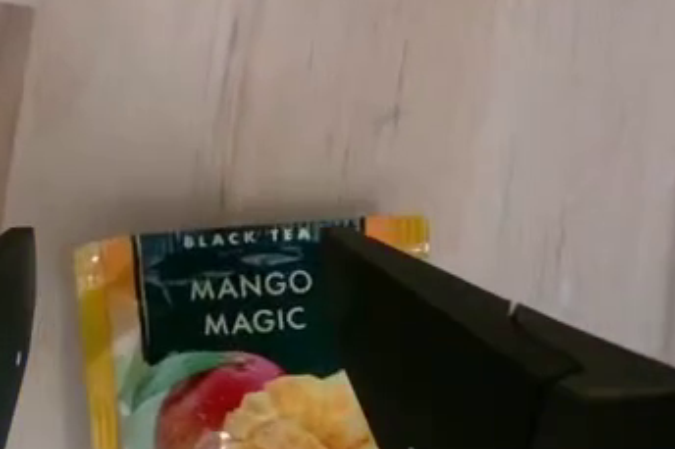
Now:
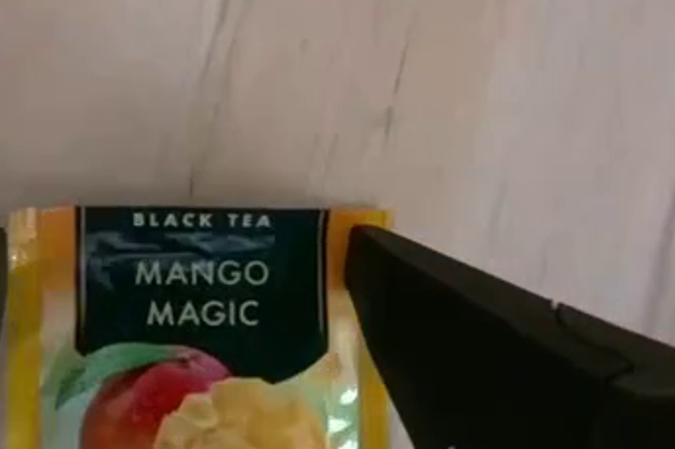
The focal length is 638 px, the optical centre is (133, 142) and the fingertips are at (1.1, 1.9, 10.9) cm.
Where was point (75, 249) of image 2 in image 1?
[135, 274]
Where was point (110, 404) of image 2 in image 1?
[179, 405]
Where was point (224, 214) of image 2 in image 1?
[266, 230]
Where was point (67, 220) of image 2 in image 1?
[126, 249]
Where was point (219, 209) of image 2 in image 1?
[260, 225]
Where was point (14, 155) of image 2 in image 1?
[65, 182]
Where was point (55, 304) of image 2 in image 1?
[123, 322]
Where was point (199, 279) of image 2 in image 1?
[248, 291]
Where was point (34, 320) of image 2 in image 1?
[105, 337]
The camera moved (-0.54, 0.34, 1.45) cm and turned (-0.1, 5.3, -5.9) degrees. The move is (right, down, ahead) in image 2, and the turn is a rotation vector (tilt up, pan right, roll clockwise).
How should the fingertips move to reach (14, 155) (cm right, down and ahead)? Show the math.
Same point in image 1: (65, 182)
Lens distortion: small
Without the rotation = (65, 182) rotated by (0.1, -5.3, 5.9) degrees = (1, 171)
Parallax in y = 171 - 155 = 16 px
Pixels from centre = 171 - 142 = 29 px
Depth = (focal length * move down - pixels from centre * move ahead) / parallax = (638 * 0.34 - 29 * 1.45) / 16 = (216.92 - 42.05) / 16 = 174.87 / 16 = 10.9 cm
Right of the camera = (x - centre x) * depth / focal length = (14 - 133) * 10.9 / 638 = -2.0 cm
Down from the camera = (y - centre y) * depth / focal length = (155 - 142) * 10.9 / 638 = 0.2 cm
Offset = (right, down, depth) - fingertips = (-2.0, 0.2, 10.9) - (1.1, 1.9, 10.9) = (-3.1, -1.7, 0.0) cm
Between the fingers? maybe
